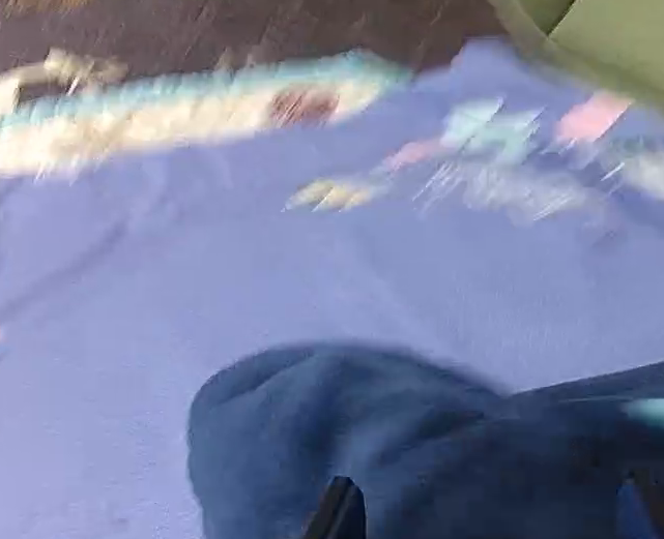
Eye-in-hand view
**Figure out whether the surface at (215,45) or the surface at (180,337) is nearer the camera.**
The surface at (180,337).

**For this image, determine the depth of the surface at (56,97).**
720 mm.

**depth from camera for the surface at (506,183)**
478 mm.

**Is the surface at (73,440) at a shallower depth than the surface at (233,280)?**
Yes.

**the depth at the surface at (499,293)?**
334 mm.

**what is distance between the surface at (73,440) and the surface at (506,183)**
360 mm.

**Determine the distance from the surface at (499,293) to the surface at (215,45).**
681 mm.

